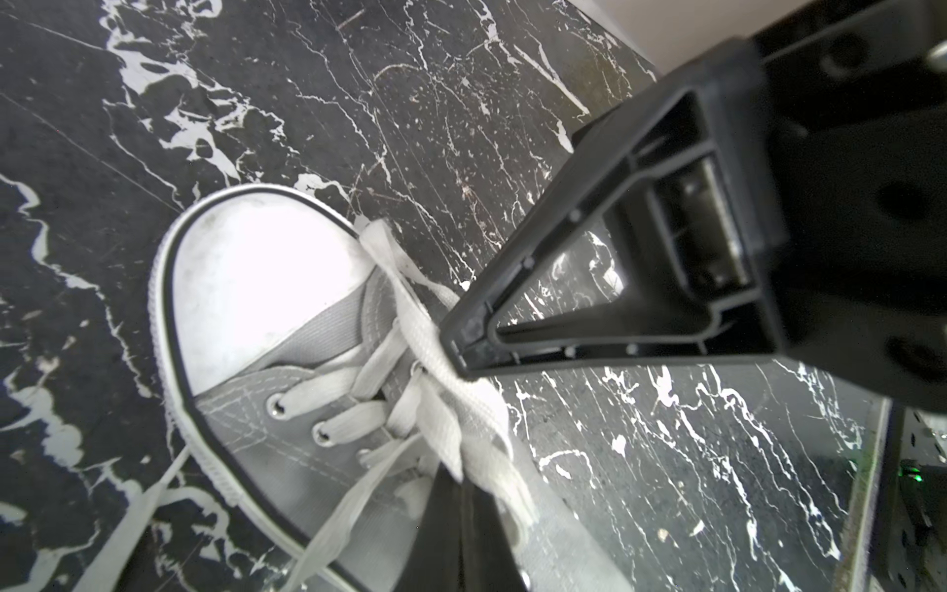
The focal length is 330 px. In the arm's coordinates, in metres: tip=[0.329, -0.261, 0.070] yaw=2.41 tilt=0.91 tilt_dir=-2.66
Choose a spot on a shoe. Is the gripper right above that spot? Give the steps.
Shoe: pixel (323, 408)
Where the gripper would land: (408, 457)
Gap right in the image ≈ -0.039 m
Gap up in the image ≈ 0.018 m
Image right, in the arm's axes = (cos(yaw), sin(yaw)) = (cos(2.41), sin(2.41)) = (-0.744, 0.668)
Image up, in the arm's axes = (-sin(yaw), cos(yaw)) = (-0.668, -0.744)
Move = gap right × image right + gap up × image up = -0.039 × (-0.744, 0.668) + 0.018 × (-0.668, -0.744) = (0.017, -0.039) m
Goal = tip + move = (0.329, -0.261) + (0.017, -0.039) = (0.346, -0.300) m
Distance to move = √(0.017² + (-0.039)²) = 0.043 m
Lined up (within 0.02 m)? 0.043 ≥ 0.02, so no
